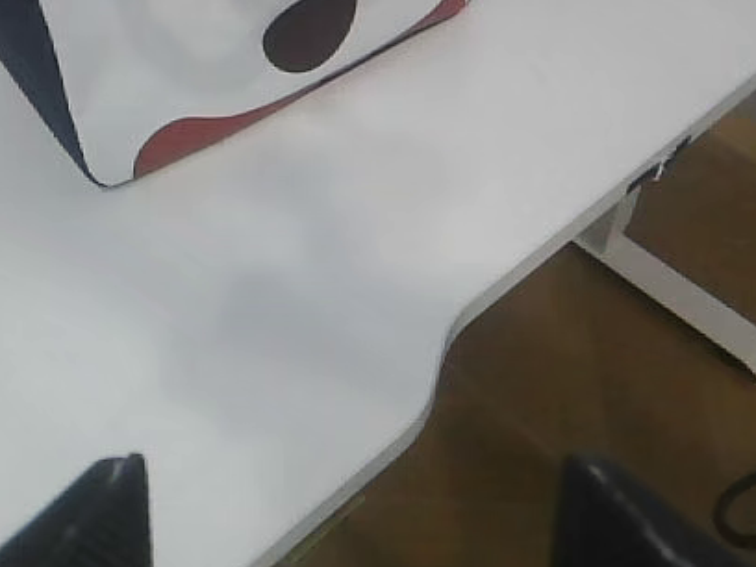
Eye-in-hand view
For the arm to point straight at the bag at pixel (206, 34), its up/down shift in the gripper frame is 3.8 centimetres up.
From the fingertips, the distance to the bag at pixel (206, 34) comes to 29.7 centimetres.
